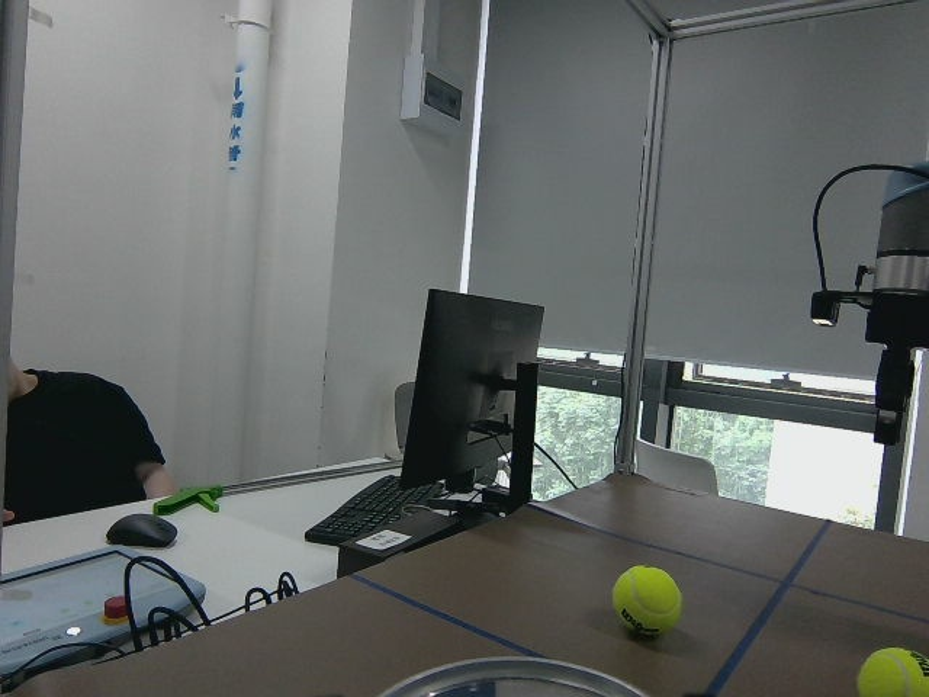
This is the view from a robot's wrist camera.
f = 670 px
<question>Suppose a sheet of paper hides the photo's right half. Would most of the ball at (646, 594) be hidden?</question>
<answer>yes</answer>
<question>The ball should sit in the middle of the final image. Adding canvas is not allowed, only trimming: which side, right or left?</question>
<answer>left</answer>
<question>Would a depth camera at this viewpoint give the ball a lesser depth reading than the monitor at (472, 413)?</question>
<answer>yes</answer>
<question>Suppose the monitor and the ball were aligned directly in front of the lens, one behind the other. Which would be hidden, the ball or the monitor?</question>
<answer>the monitor</answer>
